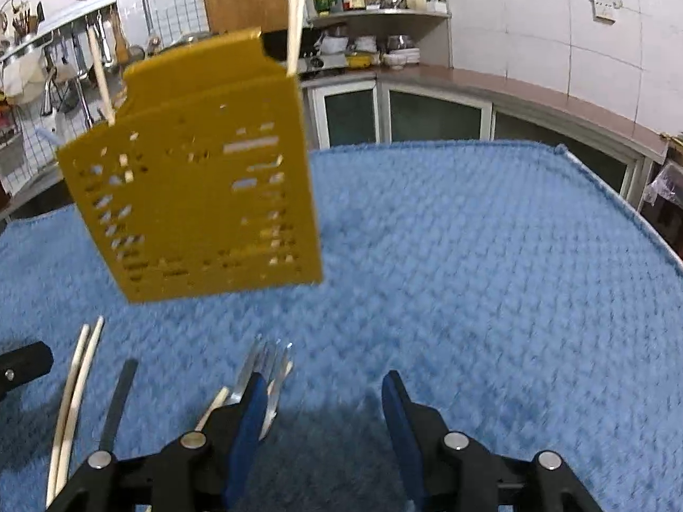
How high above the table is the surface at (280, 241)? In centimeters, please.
3.3cm
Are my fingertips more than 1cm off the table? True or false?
true
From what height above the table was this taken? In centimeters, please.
14.4cm
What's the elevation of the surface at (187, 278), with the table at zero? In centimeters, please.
1.7cm
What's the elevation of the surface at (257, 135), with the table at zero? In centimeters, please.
10.0cm
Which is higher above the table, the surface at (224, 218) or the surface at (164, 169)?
the surface at (164, 169)
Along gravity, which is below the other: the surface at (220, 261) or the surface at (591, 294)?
the surface at (591, 294)
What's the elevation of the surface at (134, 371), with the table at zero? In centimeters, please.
0.0cm
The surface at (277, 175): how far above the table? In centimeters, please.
7.6cm
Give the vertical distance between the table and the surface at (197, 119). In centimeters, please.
11.6cm
